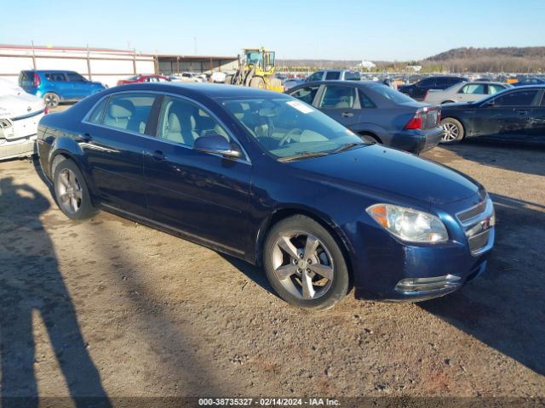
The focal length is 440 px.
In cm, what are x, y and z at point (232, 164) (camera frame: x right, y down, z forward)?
(-31, -31, 354)

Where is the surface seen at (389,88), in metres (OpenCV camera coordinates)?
(2.21, -2.18, 8.39)

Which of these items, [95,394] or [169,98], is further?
[169,98]

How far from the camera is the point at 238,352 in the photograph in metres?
2.88

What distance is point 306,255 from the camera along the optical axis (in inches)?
128

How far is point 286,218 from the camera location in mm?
3301

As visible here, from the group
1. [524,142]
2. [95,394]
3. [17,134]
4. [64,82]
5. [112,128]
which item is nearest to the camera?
[95,394]

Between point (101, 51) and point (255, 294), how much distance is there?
123 ft

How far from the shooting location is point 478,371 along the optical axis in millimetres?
2729

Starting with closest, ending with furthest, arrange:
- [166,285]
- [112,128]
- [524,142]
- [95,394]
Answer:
1. [95,394]
2. [166,285]
3. [112,128]
4. [524,142]

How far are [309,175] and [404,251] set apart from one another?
86cm

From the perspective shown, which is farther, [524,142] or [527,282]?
[524,142]

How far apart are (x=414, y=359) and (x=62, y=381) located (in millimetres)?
2133

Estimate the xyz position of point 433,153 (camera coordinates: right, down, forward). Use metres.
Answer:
(3.53, -1.11, 9.78)

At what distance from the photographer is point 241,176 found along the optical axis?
3479 millimetres

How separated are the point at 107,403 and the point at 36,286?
5.41 feet

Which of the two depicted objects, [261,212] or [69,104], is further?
[69,104]

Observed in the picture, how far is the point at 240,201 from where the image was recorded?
11.5 feet

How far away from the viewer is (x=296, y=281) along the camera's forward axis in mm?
3498

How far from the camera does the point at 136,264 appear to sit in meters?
4.10

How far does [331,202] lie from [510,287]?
184 centimetres

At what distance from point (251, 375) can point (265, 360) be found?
16cm

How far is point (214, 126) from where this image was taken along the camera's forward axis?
3.82 meters
